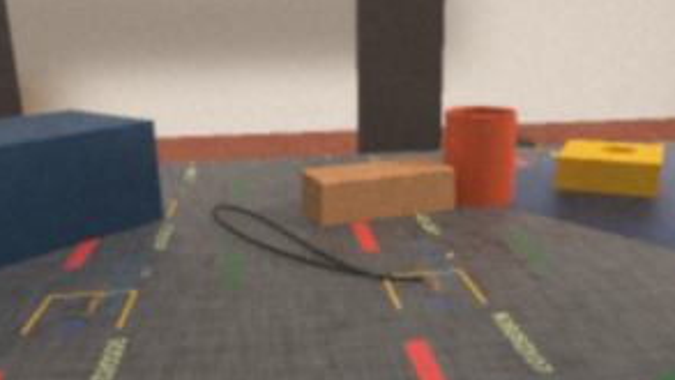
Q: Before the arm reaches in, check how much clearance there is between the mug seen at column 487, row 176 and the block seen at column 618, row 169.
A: 6 centimeters
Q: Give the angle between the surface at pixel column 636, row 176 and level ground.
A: 90°
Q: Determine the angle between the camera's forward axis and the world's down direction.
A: 75°
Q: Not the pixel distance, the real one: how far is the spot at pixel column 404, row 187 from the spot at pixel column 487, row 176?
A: 9 centimeters
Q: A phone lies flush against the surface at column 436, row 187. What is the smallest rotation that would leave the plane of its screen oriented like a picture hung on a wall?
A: 0°
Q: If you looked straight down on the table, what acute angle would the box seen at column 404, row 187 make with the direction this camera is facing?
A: 70°
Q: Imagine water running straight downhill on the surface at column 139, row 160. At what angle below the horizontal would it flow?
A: 90°
